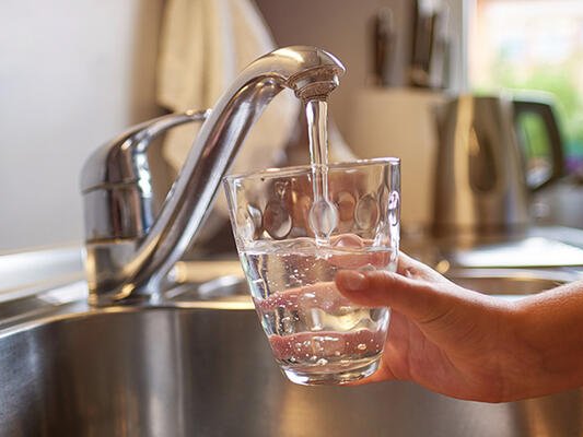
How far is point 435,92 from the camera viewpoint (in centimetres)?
163

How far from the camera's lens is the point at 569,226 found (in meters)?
1.81

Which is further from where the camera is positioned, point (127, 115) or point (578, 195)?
point (578, 195)

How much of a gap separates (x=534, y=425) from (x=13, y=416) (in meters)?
0.34

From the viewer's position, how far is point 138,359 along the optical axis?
0.59m

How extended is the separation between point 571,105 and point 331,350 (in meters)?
1.94

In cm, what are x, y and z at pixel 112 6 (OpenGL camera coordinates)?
(-21, 25, -91)

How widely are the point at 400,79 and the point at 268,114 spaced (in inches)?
26.9

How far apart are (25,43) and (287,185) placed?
1.45 feet

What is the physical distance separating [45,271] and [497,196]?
88 centimetres

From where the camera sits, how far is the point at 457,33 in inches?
72.4

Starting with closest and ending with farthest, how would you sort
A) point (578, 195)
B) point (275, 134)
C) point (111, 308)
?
1. point (111, 308)
2. point (275, 134)
3. point (578, 195)

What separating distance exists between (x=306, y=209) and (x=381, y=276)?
0.07 meters

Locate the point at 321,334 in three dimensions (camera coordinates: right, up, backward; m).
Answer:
(0.01, -0.06, -0.39)

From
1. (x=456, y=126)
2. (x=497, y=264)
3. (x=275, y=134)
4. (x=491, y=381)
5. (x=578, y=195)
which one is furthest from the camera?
(x=578, y=195)

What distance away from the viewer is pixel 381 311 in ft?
1.29

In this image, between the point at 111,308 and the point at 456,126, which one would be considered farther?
the point at 456,126

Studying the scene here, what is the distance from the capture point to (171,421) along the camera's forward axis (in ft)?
1.89

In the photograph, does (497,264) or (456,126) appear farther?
(456,126)

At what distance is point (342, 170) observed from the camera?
1.25ft

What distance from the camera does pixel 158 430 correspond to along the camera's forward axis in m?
0.57

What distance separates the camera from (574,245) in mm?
1019

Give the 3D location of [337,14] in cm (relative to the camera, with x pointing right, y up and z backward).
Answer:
(9, 42, -159)
